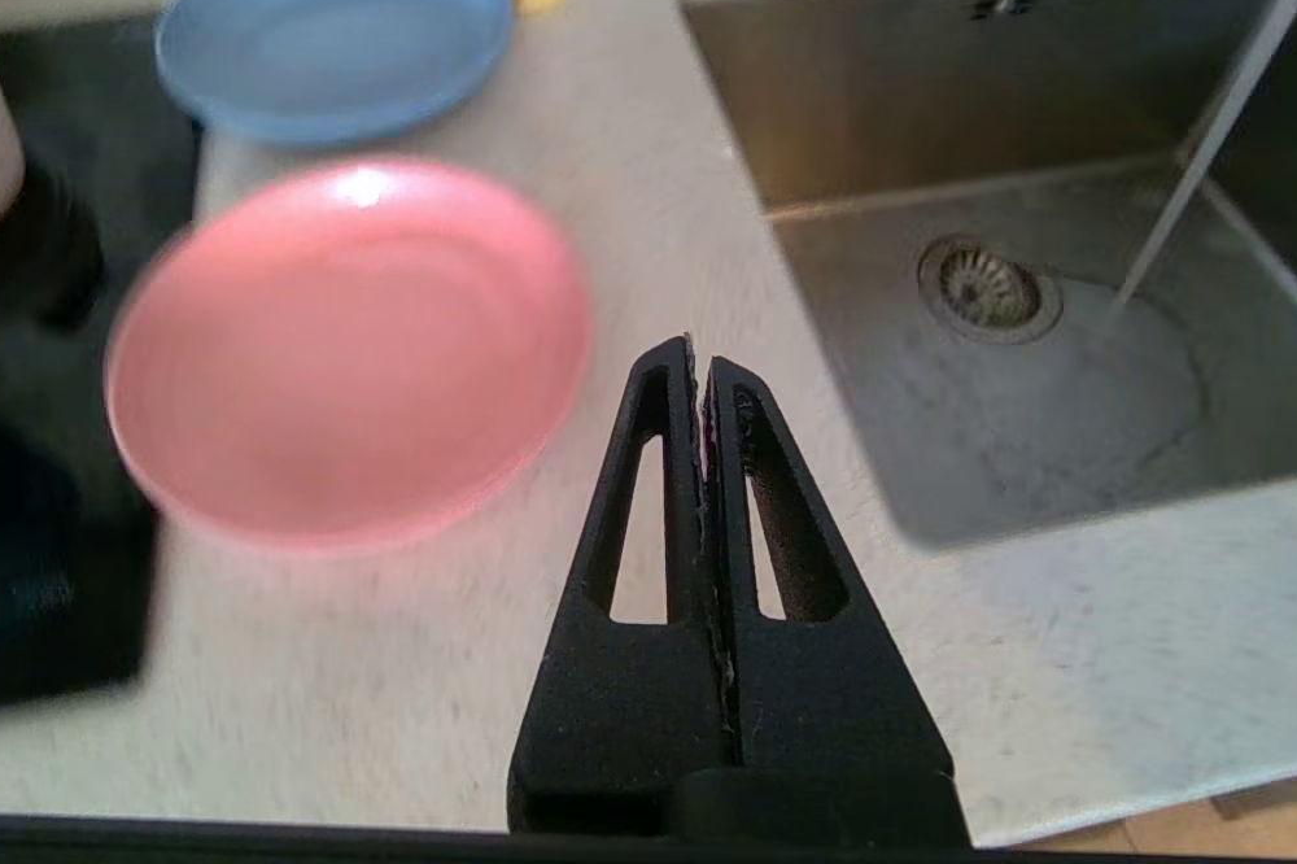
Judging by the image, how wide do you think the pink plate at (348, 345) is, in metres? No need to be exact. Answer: 0.20 m
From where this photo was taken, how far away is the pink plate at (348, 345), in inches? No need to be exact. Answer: 15 in
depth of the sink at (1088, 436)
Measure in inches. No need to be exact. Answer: 24 in
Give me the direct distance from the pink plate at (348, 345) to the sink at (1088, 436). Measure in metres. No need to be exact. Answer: 0.52 m
